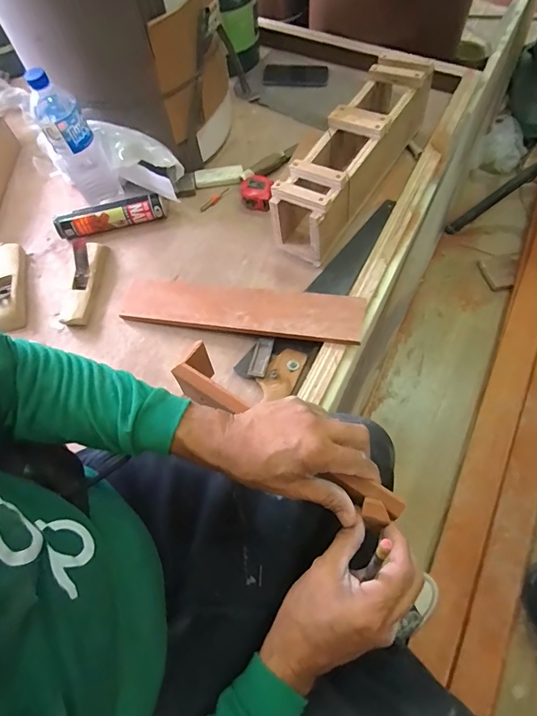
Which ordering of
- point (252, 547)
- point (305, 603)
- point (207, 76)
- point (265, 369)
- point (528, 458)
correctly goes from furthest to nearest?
point (528, 458) → point (207, 76) → point (265, 369) → point (252, 547) → point (305, 603)

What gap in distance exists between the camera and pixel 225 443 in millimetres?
378

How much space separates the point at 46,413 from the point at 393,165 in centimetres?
78.9

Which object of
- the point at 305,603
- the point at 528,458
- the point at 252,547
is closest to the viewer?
the point at 305,603

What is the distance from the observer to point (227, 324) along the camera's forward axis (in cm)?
68.1

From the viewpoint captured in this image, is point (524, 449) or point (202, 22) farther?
point (524, 449)

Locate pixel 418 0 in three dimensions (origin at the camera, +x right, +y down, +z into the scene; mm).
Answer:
(328, -785, 886)

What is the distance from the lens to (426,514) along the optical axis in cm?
87.2

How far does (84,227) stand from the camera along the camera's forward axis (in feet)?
2.615

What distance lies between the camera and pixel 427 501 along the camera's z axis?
2.890 ft

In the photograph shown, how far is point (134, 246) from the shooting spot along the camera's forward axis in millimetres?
799

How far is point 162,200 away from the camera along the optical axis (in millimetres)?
811

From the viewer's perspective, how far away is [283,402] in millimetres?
404

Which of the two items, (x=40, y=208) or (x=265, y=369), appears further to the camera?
(x=40, y=208)

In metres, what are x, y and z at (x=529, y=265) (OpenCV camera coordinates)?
(0.698, -0.247, 1.082)

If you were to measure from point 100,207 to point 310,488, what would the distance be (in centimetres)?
68.8

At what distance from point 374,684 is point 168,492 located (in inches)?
10.86

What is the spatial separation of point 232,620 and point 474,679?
61.0cm

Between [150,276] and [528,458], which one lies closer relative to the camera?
[150,276]

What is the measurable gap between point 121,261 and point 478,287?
0.927 m

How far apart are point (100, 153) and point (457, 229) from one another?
0.961 metres

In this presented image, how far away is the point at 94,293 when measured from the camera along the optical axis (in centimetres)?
75.2

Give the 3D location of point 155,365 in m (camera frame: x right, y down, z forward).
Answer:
(-0.191, 0.013, 0.682)
